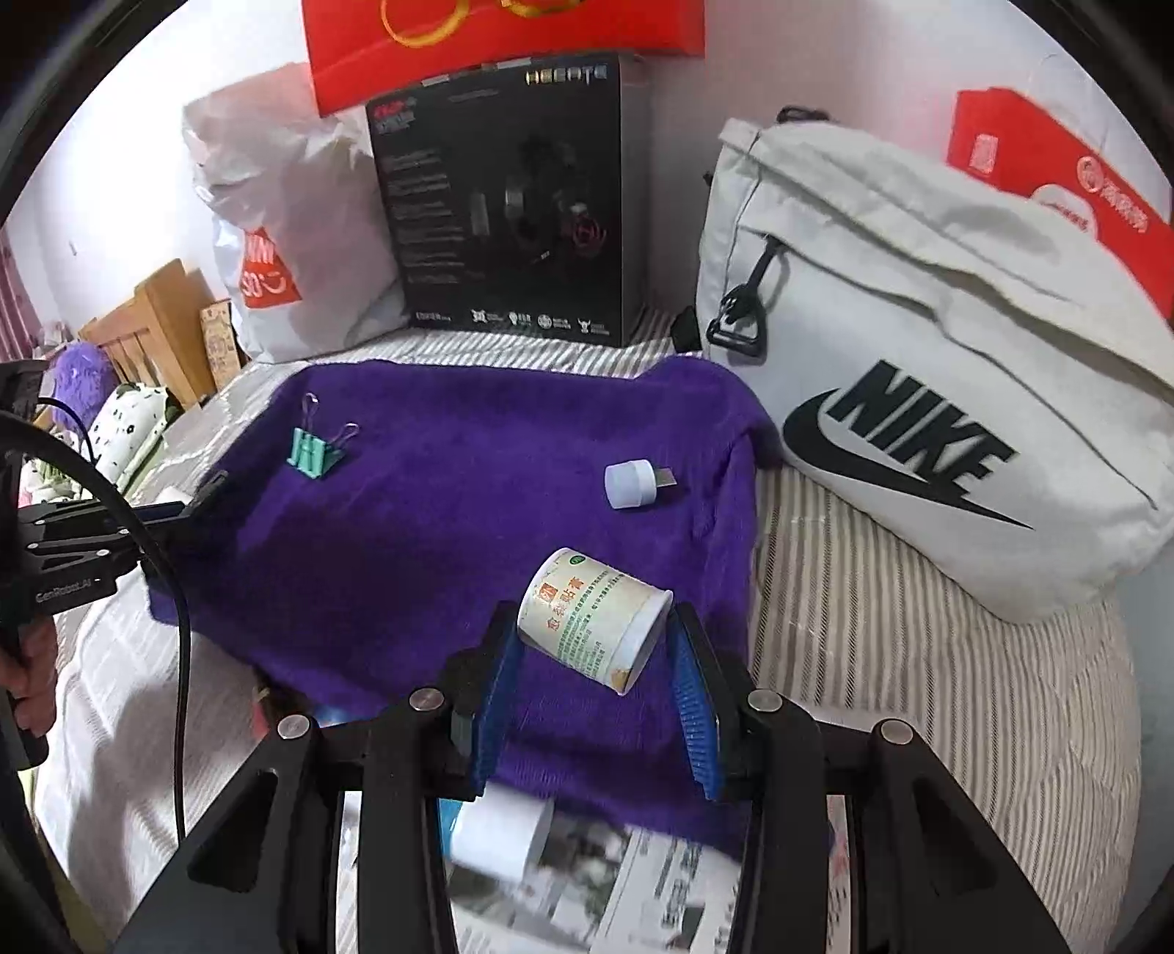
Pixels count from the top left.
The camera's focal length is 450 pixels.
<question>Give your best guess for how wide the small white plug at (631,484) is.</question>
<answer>0.9in</answer>
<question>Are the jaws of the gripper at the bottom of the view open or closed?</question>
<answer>Open</answer>
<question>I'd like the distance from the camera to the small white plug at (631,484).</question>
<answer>8.7in</answer>
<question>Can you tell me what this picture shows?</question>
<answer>A gripper with blue-lined jaws reaches over a purple cloth on a striped bed, where a few small items lie in front of bags and a black box.</answer>
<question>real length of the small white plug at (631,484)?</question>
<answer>1.4in</answer>
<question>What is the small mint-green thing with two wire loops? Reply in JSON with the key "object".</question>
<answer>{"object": "binder clip"}</answer>
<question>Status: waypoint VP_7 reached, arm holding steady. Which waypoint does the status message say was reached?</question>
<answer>VP_7</answer>
